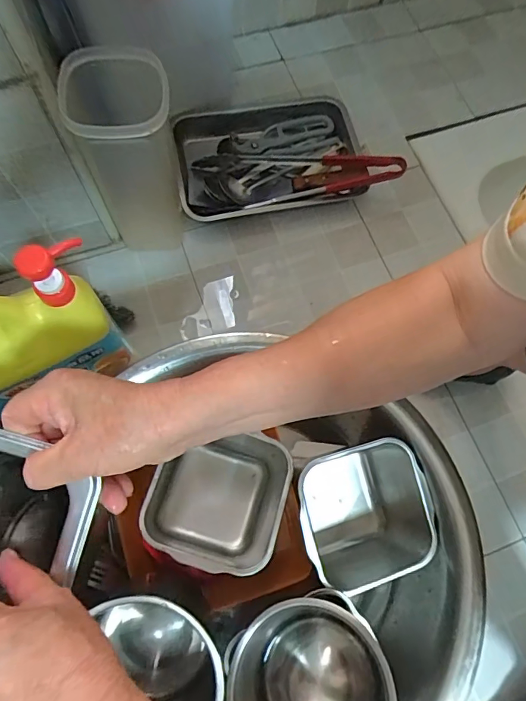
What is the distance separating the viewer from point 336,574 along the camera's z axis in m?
0.497

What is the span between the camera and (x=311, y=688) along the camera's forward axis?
47.9 centimetres

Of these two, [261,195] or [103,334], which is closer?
[103,334]

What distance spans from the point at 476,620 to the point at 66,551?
15.39 inches

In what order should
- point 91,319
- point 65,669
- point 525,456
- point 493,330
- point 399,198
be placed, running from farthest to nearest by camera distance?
point 399,198 → point 525,456 → point 91,319 → point 493,330 → point 65,669

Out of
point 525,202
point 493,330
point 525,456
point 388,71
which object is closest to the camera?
point 525,202

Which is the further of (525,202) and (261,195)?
(261,195)

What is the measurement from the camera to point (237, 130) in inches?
30.90

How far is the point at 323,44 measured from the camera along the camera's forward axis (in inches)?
34.90

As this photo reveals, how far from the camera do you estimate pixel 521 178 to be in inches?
32.00

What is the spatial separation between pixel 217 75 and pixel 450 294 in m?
0.862

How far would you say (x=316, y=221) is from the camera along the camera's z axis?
730mm

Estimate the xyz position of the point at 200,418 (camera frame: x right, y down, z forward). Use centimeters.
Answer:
(-3.8, 4.2, 27.0)

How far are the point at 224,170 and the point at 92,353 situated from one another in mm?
418

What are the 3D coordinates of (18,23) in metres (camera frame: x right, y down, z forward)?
(-0.226, -0.303, 0.409)

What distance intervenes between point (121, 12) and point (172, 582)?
2.480ft

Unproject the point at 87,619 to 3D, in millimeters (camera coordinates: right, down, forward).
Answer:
(-93, 144, 235)

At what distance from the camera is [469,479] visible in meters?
0.623

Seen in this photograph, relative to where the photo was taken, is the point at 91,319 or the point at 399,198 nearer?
the point at 91,319

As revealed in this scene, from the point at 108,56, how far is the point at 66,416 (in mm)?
436

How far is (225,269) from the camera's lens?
71.2 centimetres

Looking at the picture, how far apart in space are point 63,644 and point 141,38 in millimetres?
818

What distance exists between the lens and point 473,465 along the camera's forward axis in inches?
24.67
